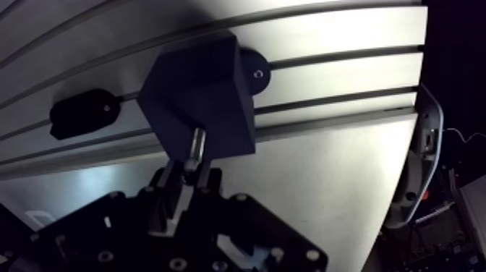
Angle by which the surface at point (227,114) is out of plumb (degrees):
87°
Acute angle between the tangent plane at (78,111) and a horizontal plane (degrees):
31°
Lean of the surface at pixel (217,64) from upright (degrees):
5°
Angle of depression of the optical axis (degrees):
50°
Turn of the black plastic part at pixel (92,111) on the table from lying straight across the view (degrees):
11°
